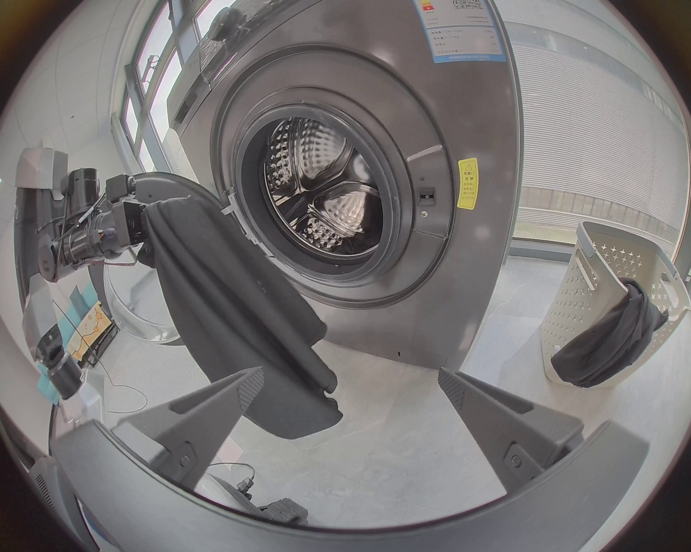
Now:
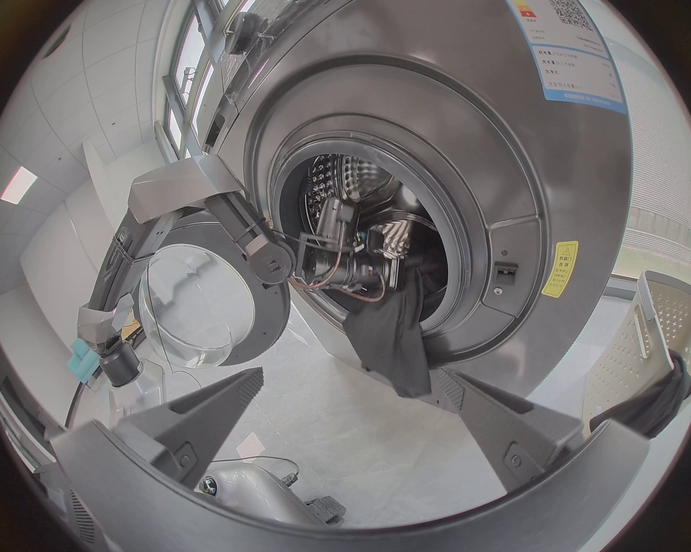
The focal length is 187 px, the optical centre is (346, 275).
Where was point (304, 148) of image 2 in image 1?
[266, 115]
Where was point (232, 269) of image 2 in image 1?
hidden
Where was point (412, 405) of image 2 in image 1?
[376, 364]
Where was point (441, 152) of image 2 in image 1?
[366, 109]
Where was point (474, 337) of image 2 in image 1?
[415, 267]
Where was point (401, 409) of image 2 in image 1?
[366, 369]
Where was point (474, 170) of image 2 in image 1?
[390, 119]
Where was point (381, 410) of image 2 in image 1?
[347, 372]
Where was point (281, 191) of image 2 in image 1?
[244, 155]
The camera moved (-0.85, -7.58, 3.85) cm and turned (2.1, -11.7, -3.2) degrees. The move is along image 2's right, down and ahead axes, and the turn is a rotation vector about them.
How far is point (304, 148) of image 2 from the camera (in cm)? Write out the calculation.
In image 1: (266, 115)
Lens distortion: too large to triangulate
Depth ≈ 18.2 cm
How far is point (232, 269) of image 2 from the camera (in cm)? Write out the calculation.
In image 1: hidden, so can't triangulate
Depth ≈ 35.5 cm
